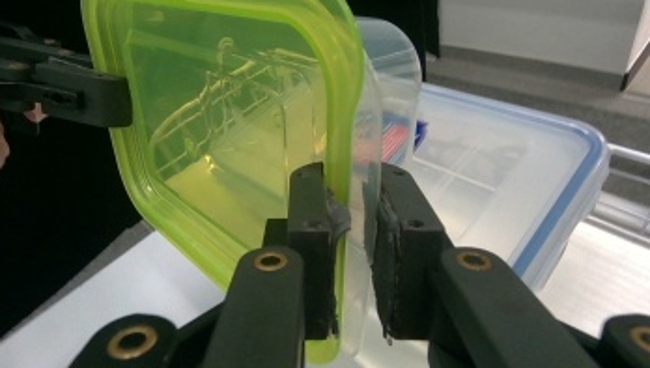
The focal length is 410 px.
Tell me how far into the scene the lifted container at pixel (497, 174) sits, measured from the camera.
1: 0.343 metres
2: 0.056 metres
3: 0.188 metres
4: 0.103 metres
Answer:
3: 0.188 metres
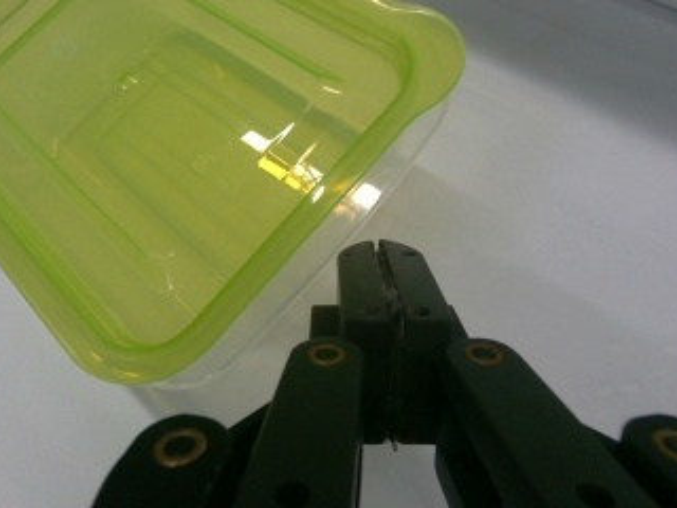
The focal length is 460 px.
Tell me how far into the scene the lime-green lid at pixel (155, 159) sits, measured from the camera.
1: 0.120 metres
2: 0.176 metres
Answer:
2: 0.176 metres
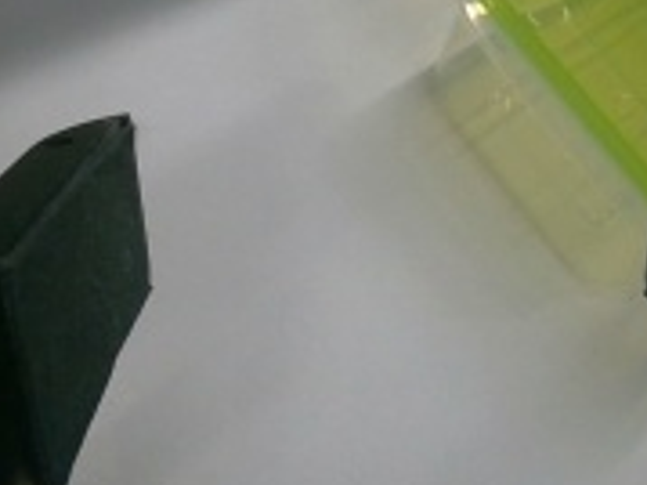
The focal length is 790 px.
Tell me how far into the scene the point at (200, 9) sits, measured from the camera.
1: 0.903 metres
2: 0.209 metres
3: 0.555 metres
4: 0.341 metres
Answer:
2: 0.209 metres
